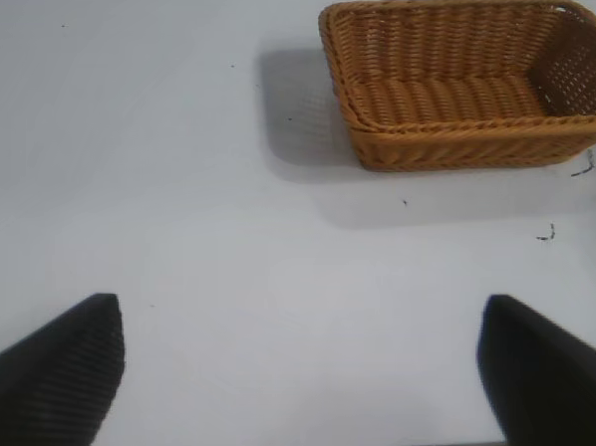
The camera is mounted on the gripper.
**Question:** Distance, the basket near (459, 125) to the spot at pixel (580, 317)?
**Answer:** 16.2 cm

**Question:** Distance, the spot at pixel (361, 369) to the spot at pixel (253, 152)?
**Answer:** 20.3 cm

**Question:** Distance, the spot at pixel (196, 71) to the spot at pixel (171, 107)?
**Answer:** 5.4 cm

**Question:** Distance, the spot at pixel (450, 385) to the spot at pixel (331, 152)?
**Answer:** 21.1 cm

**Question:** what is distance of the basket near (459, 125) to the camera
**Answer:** 36.3 cm

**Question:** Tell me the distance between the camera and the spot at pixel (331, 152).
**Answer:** 44.4 cm

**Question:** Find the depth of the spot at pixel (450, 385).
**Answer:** 33.4 cm

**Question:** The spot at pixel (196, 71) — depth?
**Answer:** 49.5 cm

